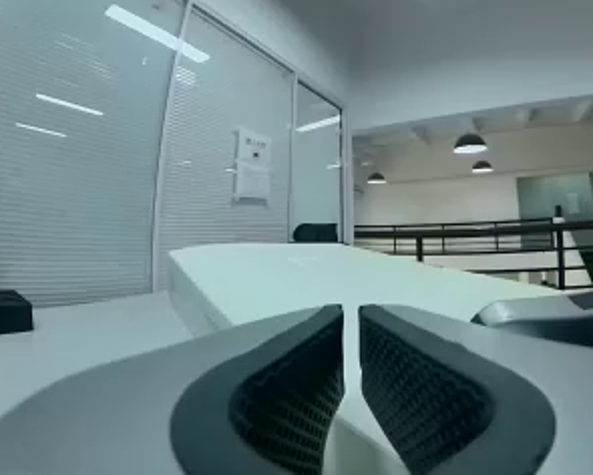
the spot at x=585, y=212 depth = 5000 mm.
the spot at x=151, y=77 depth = 1314 mm.
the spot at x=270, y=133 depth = 2048 mm.
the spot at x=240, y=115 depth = 1811 mm.
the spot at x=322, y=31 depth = 2495 mm.
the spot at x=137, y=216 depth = 1369 mm.
